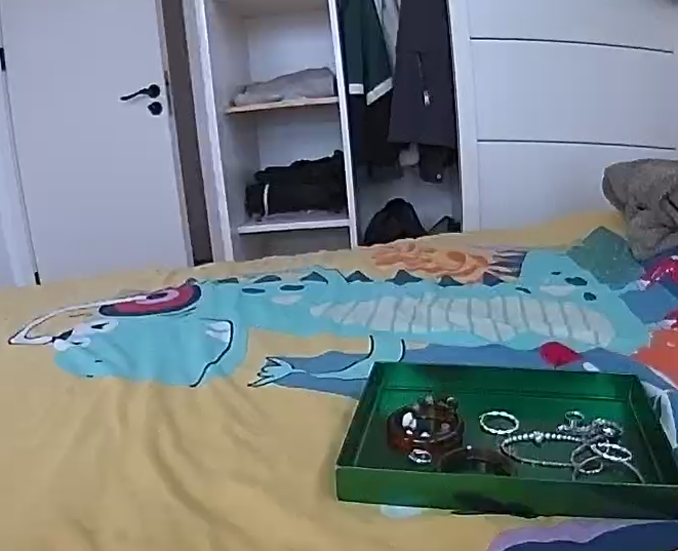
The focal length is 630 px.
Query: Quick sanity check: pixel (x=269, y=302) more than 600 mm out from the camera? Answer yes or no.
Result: yes
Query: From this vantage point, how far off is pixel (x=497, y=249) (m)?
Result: 1.329
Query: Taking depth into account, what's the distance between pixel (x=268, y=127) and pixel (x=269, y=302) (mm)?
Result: 1369
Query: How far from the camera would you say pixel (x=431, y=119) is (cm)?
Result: 177.8
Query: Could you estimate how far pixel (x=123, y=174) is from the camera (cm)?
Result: 227.9
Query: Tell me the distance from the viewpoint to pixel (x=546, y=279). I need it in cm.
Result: 108.3
